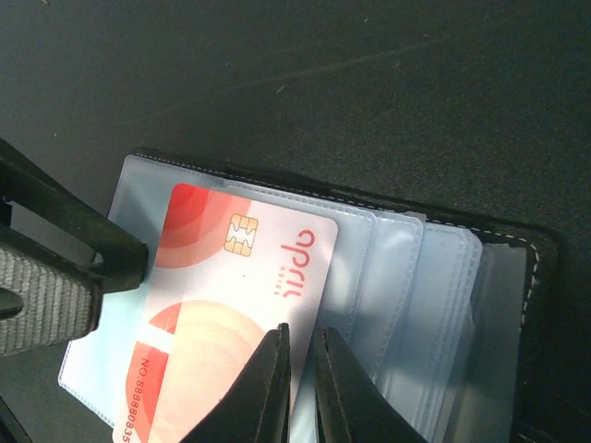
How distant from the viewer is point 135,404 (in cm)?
11.1

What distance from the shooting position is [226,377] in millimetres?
101

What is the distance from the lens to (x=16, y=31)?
24.9 cm

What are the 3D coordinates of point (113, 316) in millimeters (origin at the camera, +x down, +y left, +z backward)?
(34, 65, -131)

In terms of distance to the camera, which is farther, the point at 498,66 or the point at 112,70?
the point at 112,70

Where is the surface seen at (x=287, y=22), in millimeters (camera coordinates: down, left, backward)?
(-72, 1, -129)

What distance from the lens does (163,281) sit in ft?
0.37

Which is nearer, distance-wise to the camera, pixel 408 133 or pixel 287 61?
pixel 408 133

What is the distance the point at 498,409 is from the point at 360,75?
0.10 meters

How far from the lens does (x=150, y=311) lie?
4.47 inches

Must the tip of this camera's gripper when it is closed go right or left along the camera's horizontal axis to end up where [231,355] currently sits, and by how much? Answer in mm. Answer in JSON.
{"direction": "left", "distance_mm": 20}

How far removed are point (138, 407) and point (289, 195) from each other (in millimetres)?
81

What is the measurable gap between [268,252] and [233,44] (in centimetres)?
9.0

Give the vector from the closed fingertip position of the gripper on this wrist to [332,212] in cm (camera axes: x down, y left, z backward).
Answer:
(-3.6, -0.8, 0.0)

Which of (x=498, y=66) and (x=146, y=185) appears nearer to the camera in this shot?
(x=498, y=66)

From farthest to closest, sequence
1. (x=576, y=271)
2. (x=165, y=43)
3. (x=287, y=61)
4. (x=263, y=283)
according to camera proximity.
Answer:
(x=165, y=43) > (x=287, y=61) > (x=263, y=283) > (x=576, y=271)

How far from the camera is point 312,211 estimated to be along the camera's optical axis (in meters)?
0.10

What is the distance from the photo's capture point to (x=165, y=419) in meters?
0.11

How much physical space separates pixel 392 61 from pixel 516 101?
0.04 meters

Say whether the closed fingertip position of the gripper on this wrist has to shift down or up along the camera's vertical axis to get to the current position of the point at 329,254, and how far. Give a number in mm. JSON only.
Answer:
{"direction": "up", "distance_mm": 25}

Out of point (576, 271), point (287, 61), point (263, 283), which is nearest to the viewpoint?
point (576, 271)

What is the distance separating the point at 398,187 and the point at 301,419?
2.62 inches

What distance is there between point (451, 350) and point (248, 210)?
62 millimetres

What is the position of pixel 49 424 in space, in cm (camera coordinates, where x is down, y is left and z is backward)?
(9.2, 11.1, -16.3)

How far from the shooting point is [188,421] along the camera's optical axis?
0.343 ft

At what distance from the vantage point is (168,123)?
0.15m

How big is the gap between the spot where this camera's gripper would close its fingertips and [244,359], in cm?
1.7
